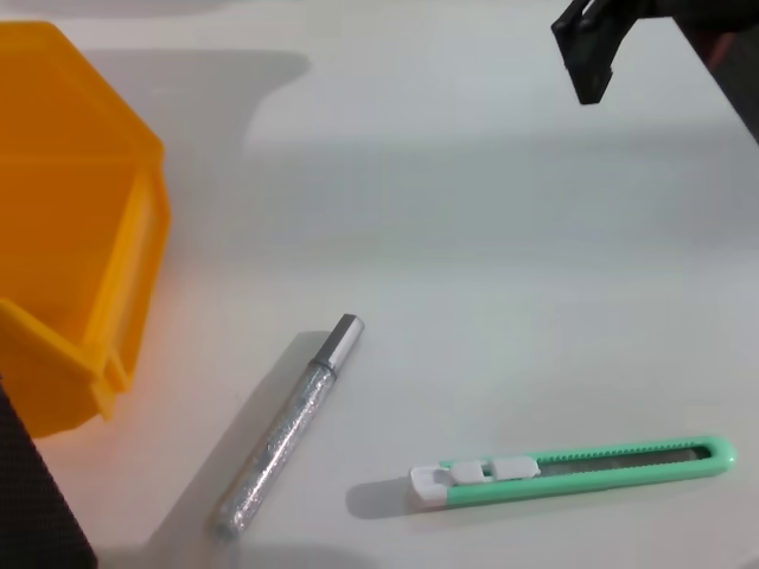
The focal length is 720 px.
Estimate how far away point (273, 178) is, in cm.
41.7
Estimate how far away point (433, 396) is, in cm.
30.9
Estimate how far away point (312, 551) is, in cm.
26.0
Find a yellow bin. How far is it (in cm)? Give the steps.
Position in the image: (85, 216)
Endpoints: (84, 58), (84, 421)
Size in the image = 421 - 58 = 363 px
Real size ≈ 15.3 cm
Depth = focal length × real size / size in the image = 720 × 15.3 / 363 = 30.3 cm
